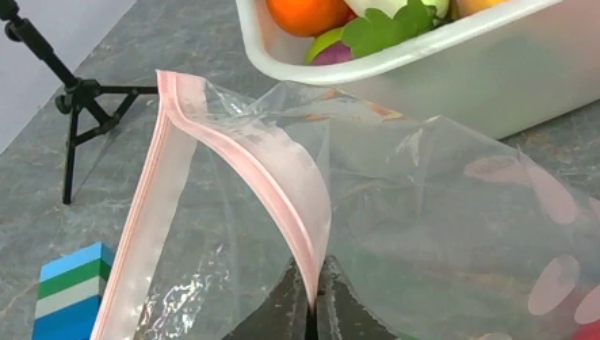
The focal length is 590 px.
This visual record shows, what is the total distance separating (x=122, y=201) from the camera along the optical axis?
605 mm

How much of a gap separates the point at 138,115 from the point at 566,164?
0.468 metres

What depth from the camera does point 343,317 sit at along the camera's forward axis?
9.8cm

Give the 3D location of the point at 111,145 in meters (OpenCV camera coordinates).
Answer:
(-0.212, -0.027, 0.672)

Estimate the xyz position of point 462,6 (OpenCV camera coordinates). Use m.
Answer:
(0.111, -0.111, 0.398)

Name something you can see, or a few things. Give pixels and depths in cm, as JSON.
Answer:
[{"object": "pink zipper", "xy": [270, 165], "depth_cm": 13.6}]

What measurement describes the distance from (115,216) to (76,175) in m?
0.103

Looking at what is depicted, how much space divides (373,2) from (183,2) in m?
0.463

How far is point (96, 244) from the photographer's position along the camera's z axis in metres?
0.529

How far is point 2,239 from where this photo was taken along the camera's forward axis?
63.7 centimetres

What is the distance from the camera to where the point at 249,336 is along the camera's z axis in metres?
0.091

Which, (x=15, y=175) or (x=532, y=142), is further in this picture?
(x=15, y=175)

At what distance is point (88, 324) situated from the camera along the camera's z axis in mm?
470

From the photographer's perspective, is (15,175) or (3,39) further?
(3,39)

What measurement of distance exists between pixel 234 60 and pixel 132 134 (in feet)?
0.477

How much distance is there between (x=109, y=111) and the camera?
711 mm

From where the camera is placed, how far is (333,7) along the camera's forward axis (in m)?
0.506

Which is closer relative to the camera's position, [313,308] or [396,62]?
[313,308]
